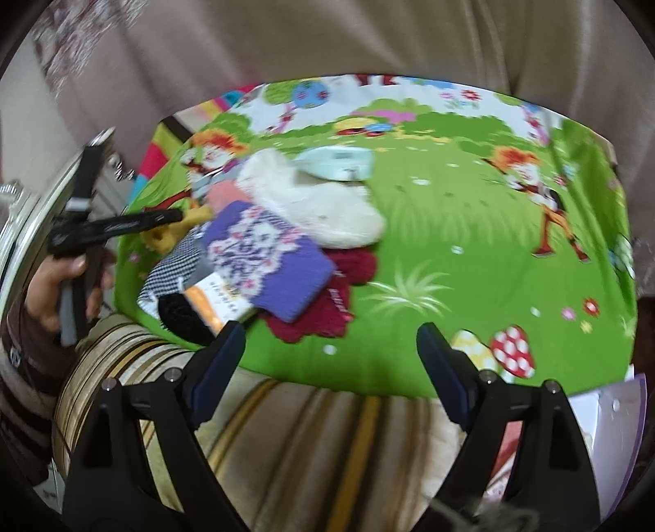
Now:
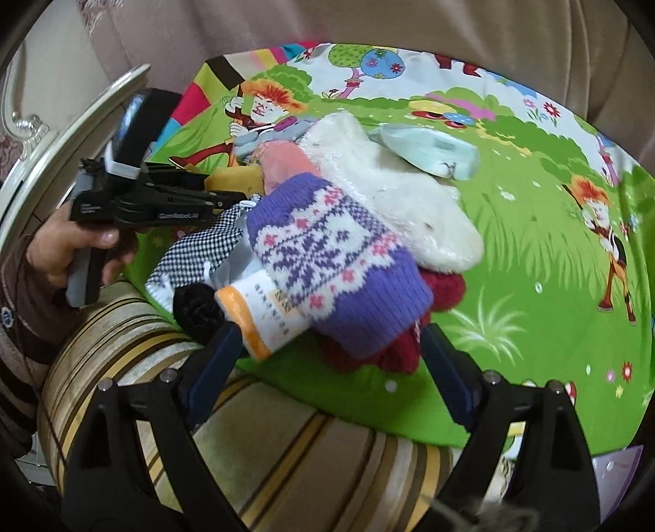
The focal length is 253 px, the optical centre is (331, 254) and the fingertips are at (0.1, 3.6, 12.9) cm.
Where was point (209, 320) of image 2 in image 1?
[185, 316]
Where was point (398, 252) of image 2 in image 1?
[302, 240]
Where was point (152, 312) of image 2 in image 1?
[141, 329]
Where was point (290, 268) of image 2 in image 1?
[231, 265]
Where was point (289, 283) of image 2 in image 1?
[231, 275]
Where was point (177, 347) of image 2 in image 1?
[165, 346]
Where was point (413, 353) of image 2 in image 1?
[338, 318]
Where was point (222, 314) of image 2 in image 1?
[190, 307]
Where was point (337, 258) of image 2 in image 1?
[261, 253]
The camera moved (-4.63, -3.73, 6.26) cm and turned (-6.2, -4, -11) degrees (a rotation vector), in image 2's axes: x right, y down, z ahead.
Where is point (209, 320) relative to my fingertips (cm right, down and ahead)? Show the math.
Same point in image 1: (185, 316)
Lens distortion: significant, but it mostly cancels in the depth
Corrected for the turn = (185, 316) rotated by (6.2, 4, 11) degrees = (203, 260)
Parallax in y = 260 - 320 = -60 px
Pixels from centre = 260 - 254 = 6 px
Depth = (focal length × move down - pixels from centre × move ahead) / parallax = (253 × (-3.73) - 6 × 6.26) / (-60) = (-943.69 - 37.56) / (-60) = -981.25 / (-60) = 16.4 cm
Right of the camera ≈ -8.9 cm
Down from the camera ≈ 4.8 cm
Offset = (right, down, depth) - fingertips = (-8.9, 4.8, 16.4) - (0.1, 3.6, 12.9) = (-9.0, 1.2, 3.5) cm
Between the fingers? no
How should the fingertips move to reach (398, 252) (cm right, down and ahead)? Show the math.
Same point in image 1: (302, 240)
Lens distortion: small
Corrected for the turn = (302, 240) rotated by (6.2, 4, 11) degrees = (325, 209)
Parallax in x = 325 - 398 = -73 px
Pixels from centre = 325 - 331 = -6 px
Depth = (focal length × move right - pixels from centre × move ahead) / parallax = (253 × (-4.63) - (-6) × 6.26) / (-73) = (-1171.39 - (-37.56)) / (-73) = -1133.83 / (-73) = 15.5 cm
Right of the camera = (x - centre x) × depth / focal length = (398 - 331) × 15.5 / 253 = 4.1 cm
Down from the camera = (y - centre y) × depth / focal length = (252 - 254) × 15.5 / 253 = -0.1 cm
Offset = (right, down, depth) - fingertips = (4.1, -0.1, 15.5) - (0.1, 3.6, 12.9) = (4.0, -3.7, 2.6) cm
Between the fingers? no
